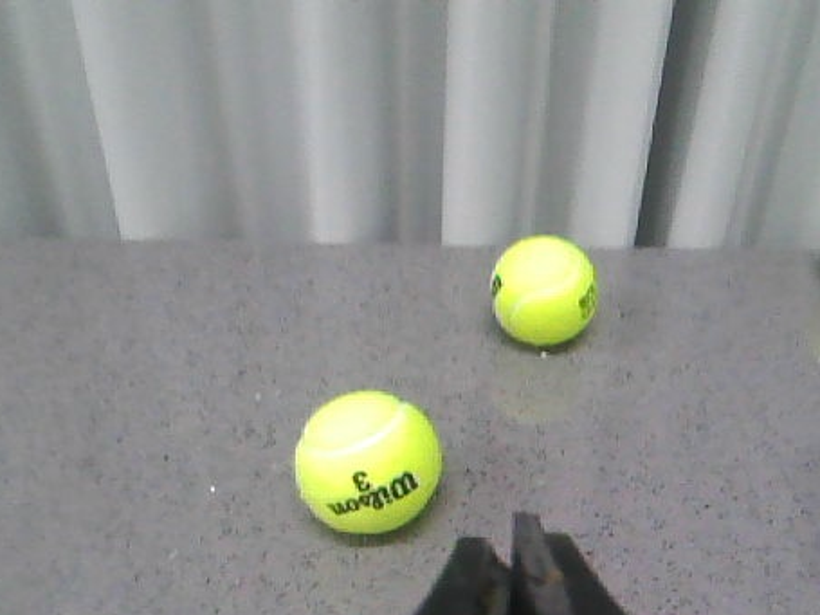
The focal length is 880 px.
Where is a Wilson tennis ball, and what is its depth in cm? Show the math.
Pixel: (545, 293)
Opposite edges: (543, 237), (543, 345)
Size in pixels = 345 - 237 = 108 px
Real size ≈ 6.6 cm
Distance from the camera = focal length · real size / size in pixels = 880 · 6.6 / 108 = 53.8 cm
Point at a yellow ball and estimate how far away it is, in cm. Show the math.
Pixel: (368, 455)
Opposite edges: (296, 462), (442, 462)
Size in pixels = 442 - 296 = 146 px
Real size ≈ 6.7 cm
Distance from the camera = focal length · real size / size in pixels = 880 · 6.7 / 146 = 40.4 cm
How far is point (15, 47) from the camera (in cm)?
58.6
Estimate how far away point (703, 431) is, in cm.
50.8
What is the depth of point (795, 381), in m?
0.551
